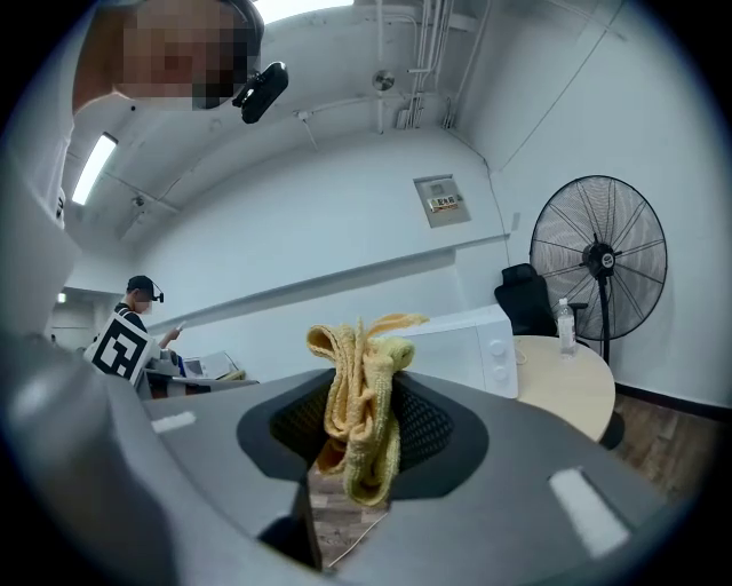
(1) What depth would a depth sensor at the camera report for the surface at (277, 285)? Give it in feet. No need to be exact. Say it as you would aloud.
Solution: Five feet
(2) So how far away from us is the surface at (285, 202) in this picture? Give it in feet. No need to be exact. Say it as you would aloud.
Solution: Five feet
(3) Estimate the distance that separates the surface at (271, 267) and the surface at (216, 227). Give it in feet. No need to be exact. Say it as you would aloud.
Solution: Three feet
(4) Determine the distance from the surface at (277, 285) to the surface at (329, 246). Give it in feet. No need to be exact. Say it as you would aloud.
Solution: Two feet
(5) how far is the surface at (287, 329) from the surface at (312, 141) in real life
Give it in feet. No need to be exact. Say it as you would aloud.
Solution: Seven feet
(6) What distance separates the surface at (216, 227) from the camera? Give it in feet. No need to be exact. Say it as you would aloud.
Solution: Five feet
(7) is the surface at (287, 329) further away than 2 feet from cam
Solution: Yes
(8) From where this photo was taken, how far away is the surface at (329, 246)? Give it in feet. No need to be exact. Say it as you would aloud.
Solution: Five feet
